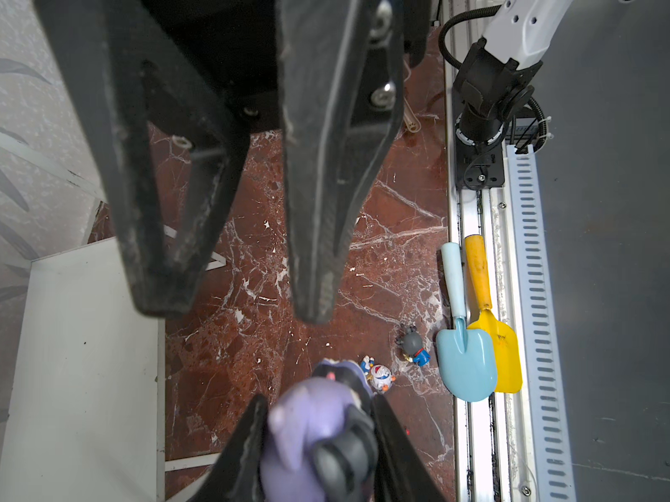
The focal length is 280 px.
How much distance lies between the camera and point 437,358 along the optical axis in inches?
16.20

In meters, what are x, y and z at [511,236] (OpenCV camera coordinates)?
(0.265, -0.020, 0.439)

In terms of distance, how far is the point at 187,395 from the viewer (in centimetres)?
45.1

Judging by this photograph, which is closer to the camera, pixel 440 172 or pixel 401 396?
pixel 401 396

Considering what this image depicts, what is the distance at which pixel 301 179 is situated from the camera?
0.054 meters

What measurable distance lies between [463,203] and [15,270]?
79.5 cm

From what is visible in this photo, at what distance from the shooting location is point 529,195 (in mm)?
452

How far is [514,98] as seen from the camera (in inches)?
14.43

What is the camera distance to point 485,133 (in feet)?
1.492

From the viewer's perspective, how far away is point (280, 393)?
431 millimetres

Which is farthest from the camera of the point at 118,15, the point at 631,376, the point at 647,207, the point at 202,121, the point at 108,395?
the point at 647,207

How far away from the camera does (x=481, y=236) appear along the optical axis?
424mm

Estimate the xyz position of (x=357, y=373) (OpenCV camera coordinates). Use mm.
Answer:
(8, 41, 103)

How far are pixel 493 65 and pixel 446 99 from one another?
0.588 feet

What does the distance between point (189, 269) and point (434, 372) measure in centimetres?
40.5

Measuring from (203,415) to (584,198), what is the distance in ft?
2.170

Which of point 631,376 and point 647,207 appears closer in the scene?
point 631,376

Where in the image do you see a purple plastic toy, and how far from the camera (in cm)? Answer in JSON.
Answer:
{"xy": [303, 435], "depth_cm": 7.1}
